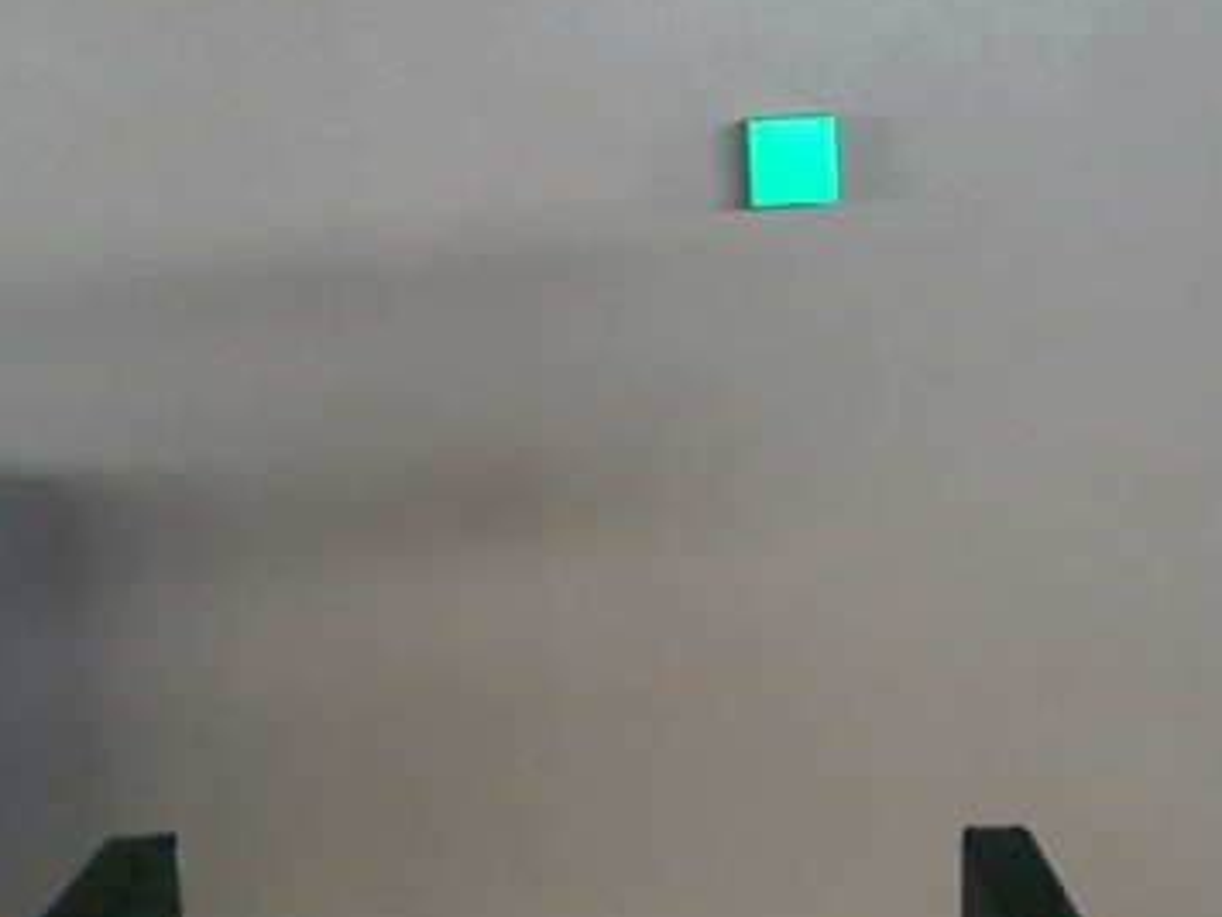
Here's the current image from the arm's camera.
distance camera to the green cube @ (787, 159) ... 539 millimetres
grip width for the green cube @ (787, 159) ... 37 millimetres
